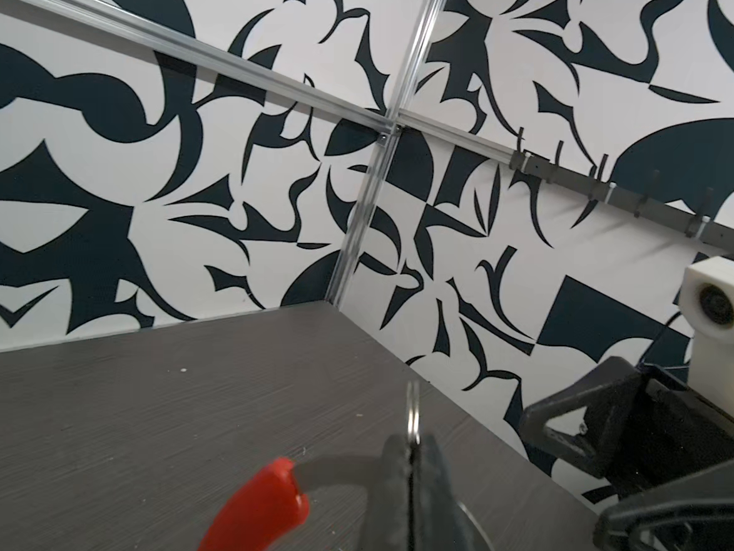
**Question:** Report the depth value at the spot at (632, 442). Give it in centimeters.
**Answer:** Maybe 24.6 centimeters.

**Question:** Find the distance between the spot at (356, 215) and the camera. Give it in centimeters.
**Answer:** Depth: 101.1 centimeters.

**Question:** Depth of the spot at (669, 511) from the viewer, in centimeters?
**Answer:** 16.8 centimeters from the camera.

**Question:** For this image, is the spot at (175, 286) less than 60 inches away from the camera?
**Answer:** Yes.

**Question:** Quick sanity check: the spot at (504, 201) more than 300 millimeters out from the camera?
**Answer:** Yes.

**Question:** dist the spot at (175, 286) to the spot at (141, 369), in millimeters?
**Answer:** Roughly 163 millimeters.

